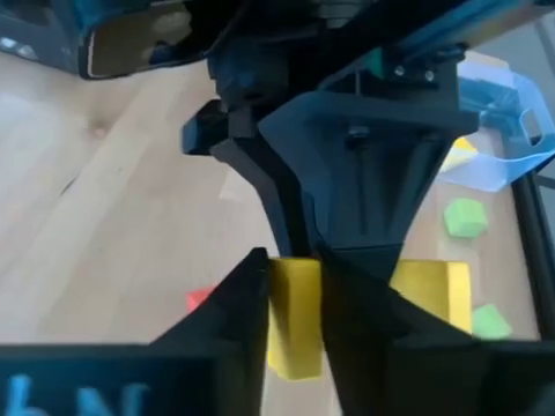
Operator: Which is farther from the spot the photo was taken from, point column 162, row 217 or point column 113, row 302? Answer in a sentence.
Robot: Between point column 113, row 302 and point column 162, row 217, the one that lies farther from the camera is point column 162, row 217.
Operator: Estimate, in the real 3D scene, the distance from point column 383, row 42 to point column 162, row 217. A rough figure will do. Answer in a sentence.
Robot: Going straight from point column 383, row 42 to point column 162, row 217 covers 30 centimetres.
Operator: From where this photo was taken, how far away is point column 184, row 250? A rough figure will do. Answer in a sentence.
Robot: The depth of point column 184, row 250 is 35 centimetres.
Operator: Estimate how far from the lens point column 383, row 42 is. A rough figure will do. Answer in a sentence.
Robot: The range from the camera to point column 383, row 42 is 11 centimetres.
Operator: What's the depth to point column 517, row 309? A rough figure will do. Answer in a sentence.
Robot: Point column 517, row 309 is at a depth of 38 centimetres.
